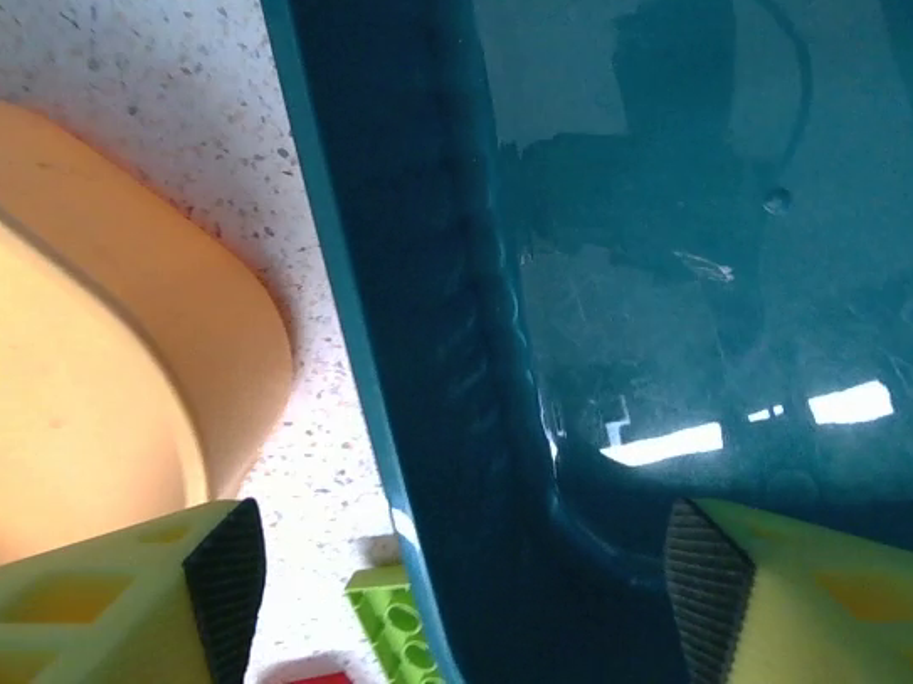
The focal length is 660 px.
Give the straight-line distance between the smaller green brick and the tool tip. Measure in inches.

5.8

